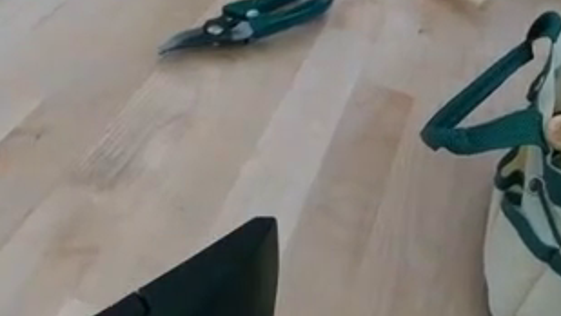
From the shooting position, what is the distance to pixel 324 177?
1.354 ft

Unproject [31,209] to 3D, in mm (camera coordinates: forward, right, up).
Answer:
(370, -144, -30)

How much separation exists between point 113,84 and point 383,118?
20.3 cm

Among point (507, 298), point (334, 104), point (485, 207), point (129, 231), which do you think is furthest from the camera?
point (334, 104)

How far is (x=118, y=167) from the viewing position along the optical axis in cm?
39.7

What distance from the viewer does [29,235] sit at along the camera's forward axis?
36.0 centimetres

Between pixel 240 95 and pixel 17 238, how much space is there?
0.178 metres

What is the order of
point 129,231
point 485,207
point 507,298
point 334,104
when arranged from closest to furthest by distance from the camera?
1. point 507,298
2. point 129,231
3. point 485,207
4. point 334,104

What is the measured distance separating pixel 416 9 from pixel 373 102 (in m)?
0.152

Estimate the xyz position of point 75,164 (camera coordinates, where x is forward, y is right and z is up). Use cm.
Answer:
(39.5, -12.8, -0.3)

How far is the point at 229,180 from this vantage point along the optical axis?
401 millimetres

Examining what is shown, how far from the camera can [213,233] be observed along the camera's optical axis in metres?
0.374

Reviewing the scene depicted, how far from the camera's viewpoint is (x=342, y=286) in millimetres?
359

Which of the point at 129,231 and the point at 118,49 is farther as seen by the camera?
the point at 118,49

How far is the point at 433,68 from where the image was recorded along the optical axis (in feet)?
1.662

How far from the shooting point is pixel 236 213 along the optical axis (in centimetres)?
38.4

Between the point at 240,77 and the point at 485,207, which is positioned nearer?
the point at 485,207

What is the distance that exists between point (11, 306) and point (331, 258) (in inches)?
6.94

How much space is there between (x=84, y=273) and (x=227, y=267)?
0.287 metres

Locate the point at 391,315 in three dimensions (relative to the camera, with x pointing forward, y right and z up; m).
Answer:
(0.350, 0.067, -0.094)

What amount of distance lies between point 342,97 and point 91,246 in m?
0.214

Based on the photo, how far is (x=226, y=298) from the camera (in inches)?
3.18

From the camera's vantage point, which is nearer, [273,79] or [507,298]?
[507,298]
